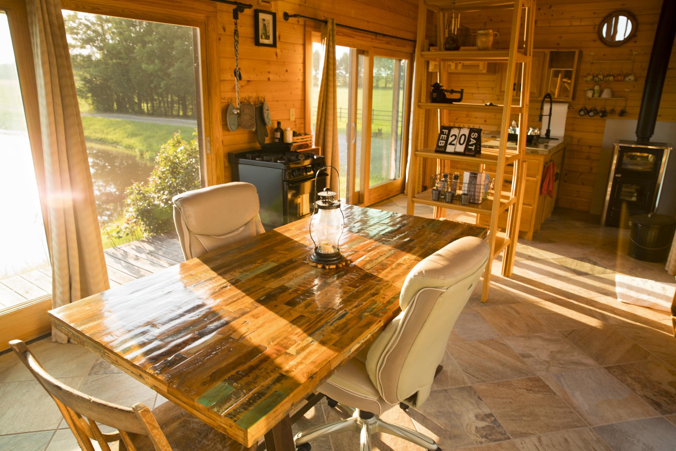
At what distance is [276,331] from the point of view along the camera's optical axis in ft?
4.94

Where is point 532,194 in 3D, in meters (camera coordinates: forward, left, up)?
(4.74, -2.04, 0.32)

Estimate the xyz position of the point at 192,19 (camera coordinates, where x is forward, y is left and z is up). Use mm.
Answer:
(3363, 1083, 1537)

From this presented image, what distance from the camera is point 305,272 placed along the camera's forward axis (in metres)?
1.98

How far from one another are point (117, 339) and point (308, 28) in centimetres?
388

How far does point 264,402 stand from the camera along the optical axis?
1172 mm

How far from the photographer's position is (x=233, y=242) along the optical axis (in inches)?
93.7

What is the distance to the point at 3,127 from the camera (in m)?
2.56

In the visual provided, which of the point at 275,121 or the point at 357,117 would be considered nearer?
the point at 275,121

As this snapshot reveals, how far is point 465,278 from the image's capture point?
4.89ft

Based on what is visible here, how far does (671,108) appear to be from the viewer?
5.41m

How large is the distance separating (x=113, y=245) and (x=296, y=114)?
85.7 inches

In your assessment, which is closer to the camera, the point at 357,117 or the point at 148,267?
the point at 148,267

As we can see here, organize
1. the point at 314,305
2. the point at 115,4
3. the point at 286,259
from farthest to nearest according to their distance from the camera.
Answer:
1. the point at 115,4
2. the point at 286,259
3. the point at 314,305

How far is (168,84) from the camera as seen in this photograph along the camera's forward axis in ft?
11.2

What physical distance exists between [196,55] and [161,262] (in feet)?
5.40

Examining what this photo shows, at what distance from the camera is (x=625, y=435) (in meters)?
2.19

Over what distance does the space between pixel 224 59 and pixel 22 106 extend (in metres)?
1.55

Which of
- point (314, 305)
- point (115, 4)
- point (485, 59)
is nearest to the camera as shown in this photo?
point (314, 305)

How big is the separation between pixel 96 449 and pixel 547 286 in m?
3.43

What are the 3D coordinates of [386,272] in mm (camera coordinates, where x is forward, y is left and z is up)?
(1996, -213, -208)

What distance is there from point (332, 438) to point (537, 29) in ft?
19.9

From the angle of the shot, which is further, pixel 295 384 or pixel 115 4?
pixel 115 4
